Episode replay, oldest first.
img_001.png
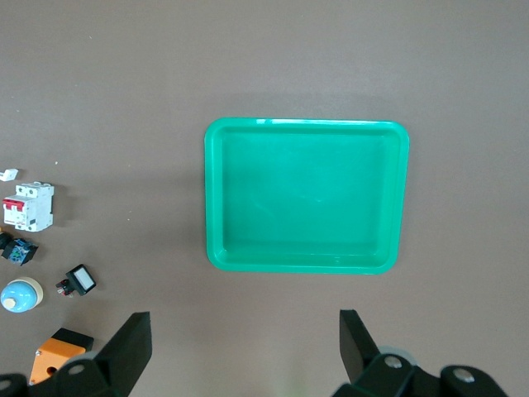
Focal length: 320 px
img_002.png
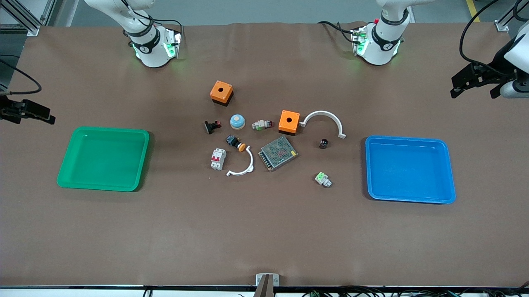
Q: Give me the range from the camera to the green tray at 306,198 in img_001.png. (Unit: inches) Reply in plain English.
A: 22.2 inches from the camera.
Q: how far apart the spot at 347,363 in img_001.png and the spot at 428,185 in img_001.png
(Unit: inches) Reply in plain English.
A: They're about 19.4 inches apart.
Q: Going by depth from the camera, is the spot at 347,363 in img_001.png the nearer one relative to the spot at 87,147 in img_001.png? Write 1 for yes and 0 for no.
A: 1
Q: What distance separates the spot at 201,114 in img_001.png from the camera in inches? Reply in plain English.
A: Looks like 21.2 inches.
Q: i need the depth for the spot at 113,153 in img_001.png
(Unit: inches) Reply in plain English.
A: I'd estimate 21.9 inches.
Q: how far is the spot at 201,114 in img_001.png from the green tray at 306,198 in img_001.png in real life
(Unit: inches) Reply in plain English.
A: Best guess: 9.1 inches.
